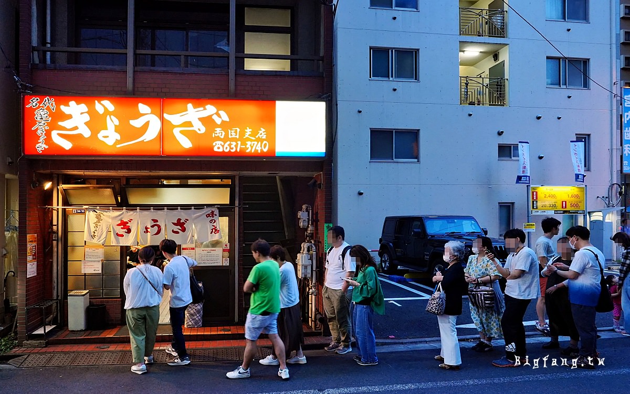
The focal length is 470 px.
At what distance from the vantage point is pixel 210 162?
8.22 meters

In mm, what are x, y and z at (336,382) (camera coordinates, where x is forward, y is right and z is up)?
(5895, 269, -2347)

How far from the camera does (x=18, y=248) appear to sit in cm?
815

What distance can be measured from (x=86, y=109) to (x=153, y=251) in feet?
9.11

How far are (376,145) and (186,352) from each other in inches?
485

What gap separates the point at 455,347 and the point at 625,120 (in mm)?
16705

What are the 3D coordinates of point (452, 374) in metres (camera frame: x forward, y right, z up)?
(6.14, 1.82, -2.35)

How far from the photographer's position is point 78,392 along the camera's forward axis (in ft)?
18.3

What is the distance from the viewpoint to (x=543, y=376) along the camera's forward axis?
6.00 meters

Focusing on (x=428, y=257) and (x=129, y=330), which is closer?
(x=129, y=330)

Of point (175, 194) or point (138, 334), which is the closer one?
point (138, 334)

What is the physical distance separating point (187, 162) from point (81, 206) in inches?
82.7

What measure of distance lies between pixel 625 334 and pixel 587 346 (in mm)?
2832

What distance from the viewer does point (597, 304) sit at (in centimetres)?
618

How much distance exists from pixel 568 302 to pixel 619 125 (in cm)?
1666

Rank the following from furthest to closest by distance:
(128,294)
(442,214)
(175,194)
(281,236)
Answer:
(442,214)
(281,236)
(175,194)
(128,294)

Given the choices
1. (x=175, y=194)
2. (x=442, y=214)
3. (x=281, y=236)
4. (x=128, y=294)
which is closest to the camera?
(x=128, y=294)

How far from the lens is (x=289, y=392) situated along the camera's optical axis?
18.3 ft

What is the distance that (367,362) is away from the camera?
6.58 meters

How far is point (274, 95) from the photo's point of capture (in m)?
8.27

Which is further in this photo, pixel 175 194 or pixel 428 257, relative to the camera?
pixel 428 257

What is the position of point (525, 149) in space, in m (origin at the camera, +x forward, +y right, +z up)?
(17.33, 7.85, 1.76)

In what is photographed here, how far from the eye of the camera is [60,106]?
24.4 feet
